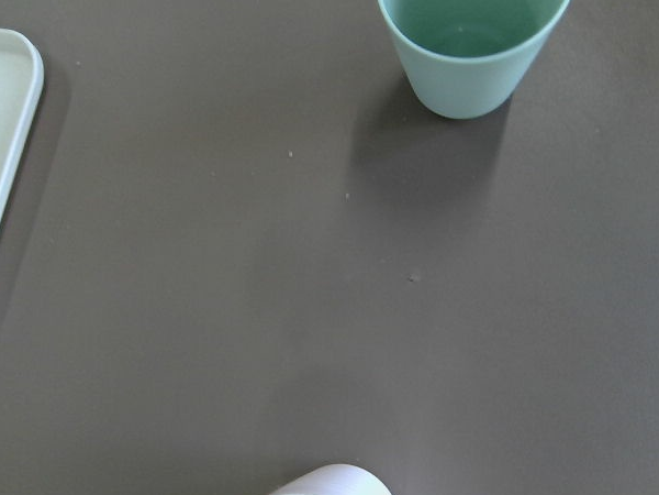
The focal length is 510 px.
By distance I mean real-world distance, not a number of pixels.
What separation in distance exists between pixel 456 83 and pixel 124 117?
0.693 feet

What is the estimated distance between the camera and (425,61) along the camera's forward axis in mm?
202

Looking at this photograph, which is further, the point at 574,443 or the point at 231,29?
the point at 231,29

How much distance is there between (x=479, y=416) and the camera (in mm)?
250

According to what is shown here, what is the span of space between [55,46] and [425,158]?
0.260 metres

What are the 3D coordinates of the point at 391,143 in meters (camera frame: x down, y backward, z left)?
(-0.057, -0.280, -0.034)

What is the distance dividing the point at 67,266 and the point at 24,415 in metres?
0.092

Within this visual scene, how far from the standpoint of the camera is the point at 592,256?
9.82 inches

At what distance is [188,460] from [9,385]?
0.126m

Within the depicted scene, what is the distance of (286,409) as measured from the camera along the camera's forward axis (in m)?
0.271

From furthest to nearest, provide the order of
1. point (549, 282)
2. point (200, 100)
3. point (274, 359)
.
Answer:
point (200, 100), point (274, 359), point (549, 282)

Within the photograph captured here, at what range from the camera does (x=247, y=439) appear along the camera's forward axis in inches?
10.76

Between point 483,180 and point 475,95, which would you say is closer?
point 475,95

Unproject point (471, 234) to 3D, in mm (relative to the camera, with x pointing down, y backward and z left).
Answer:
(-7, -263, -74)

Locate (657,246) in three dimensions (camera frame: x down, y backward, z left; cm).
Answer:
(0.0, -24.4, -15.8)

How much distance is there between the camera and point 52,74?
1.110 feet

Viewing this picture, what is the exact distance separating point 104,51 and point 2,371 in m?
0.212

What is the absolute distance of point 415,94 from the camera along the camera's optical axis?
272mm

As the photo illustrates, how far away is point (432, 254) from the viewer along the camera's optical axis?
0.874ft

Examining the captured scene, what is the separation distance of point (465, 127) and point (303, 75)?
0.099 meters

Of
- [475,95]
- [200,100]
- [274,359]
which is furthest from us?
[200,100]

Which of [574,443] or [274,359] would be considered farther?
[274,359]

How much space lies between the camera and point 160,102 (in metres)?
0.316
